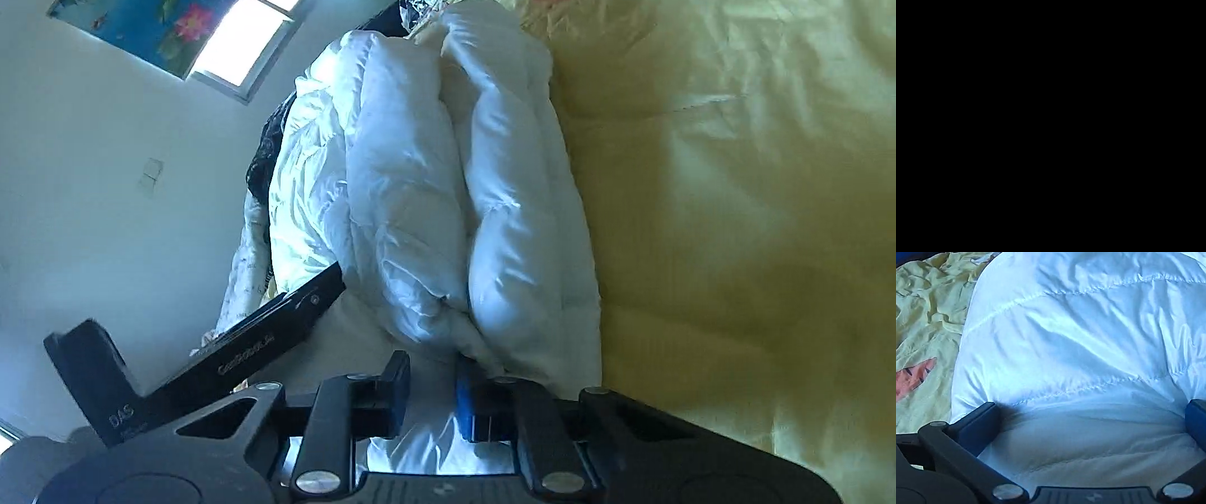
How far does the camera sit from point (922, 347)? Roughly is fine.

Around 318 millimetres.

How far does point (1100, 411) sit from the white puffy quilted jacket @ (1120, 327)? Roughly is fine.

Around 40 millimetres.

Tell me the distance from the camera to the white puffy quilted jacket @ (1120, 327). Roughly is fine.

Around 132 millimetres.

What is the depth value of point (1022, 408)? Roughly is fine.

Around 134 millimetres.

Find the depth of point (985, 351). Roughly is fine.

Around 151 millimetres.

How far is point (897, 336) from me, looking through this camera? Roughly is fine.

Around 339 millimetres.

